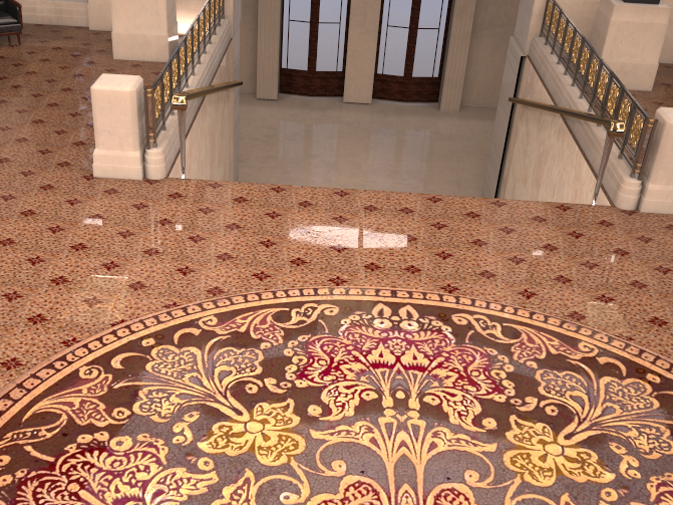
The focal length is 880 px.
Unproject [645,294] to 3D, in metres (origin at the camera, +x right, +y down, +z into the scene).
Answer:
(2.29, 0.32, 6.73)

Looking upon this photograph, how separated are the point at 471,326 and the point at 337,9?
1446cm

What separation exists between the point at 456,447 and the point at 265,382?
1243 mm

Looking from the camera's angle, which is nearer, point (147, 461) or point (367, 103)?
point (147, 461)

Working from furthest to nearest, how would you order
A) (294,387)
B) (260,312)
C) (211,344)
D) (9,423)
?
(260,312) > (211,344) > (294,387) > (9,423)

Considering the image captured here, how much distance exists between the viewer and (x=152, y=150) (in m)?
8.00

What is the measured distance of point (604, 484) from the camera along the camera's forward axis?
4.77 meters

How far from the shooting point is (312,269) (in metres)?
6.73

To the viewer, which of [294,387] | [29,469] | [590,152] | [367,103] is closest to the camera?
[29,469]

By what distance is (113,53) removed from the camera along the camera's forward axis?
11293mm

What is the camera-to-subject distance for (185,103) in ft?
25.1

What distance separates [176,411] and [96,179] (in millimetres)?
3530

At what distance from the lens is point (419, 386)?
5479 millimetres

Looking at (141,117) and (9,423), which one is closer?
(9,423)

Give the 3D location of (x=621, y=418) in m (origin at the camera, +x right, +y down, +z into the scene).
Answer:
(1.71, 1.00, 5.33)

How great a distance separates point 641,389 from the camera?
562 centimetres

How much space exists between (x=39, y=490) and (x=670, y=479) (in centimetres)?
341

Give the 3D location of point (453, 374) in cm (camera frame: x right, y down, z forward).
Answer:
(75, 78, 562)

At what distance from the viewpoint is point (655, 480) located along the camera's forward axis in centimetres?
484

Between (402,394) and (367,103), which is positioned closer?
(402,394)

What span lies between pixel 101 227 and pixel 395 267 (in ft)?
7.82

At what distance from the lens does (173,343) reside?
225 inches

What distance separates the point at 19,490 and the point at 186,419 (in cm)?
103
